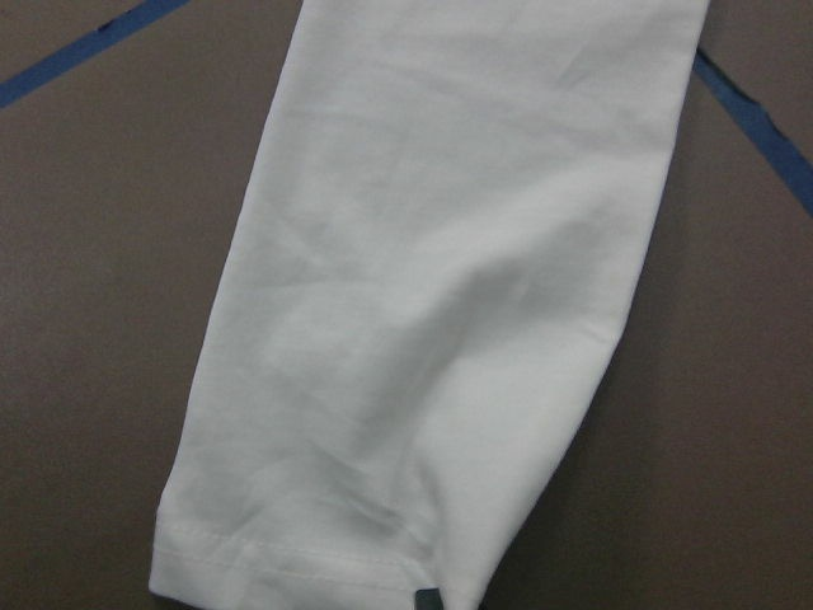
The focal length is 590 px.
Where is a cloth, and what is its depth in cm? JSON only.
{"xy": [452, 196], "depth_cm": 20.4}
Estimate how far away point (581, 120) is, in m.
0.206
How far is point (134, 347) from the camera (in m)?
0.210
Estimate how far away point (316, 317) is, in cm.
19.9
